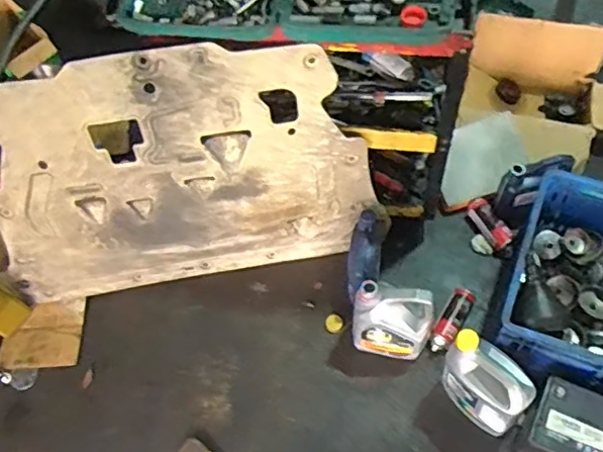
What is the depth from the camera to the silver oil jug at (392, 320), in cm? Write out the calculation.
Opposite edges: (351, 319), (434, 319)
Actual span across the view ≈ 20.6 cm
Span in pixels = 434 - 351 = 83 px
Focal length ≈ 590 px
Distance = focal length * actual span / span in pixels = 590 * 20.6 / 83 = 146.4 cm
